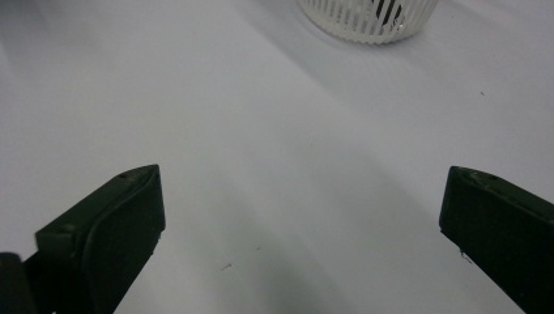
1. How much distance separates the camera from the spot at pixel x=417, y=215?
164 millimeters
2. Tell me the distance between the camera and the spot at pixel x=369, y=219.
163 millimeters
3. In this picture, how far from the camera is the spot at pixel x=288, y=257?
154 millimeters
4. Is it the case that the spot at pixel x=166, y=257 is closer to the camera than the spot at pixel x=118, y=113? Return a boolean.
true
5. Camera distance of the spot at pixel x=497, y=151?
184 millimeters
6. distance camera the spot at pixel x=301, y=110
205 millimeters
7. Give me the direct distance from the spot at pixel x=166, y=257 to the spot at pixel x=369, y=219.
115 millimeters
